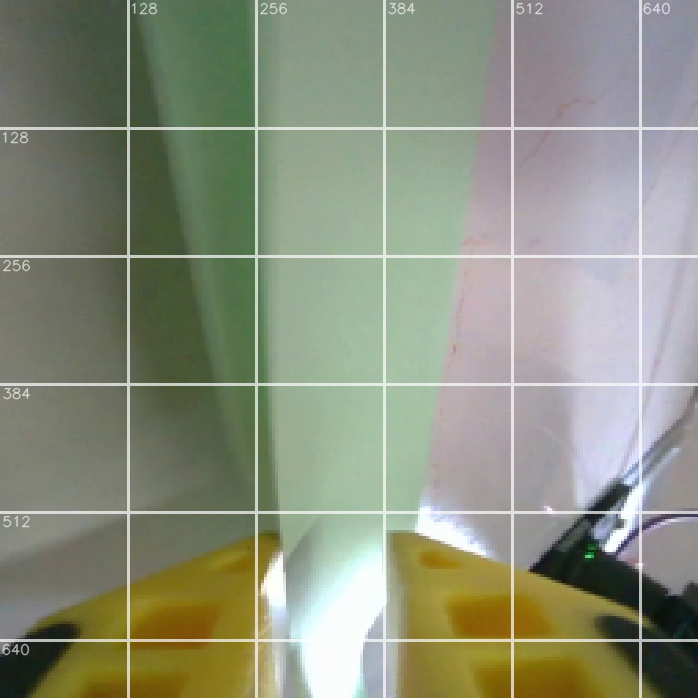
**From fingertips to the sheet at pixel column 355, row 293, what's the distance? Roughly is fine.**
Roughly 6cm

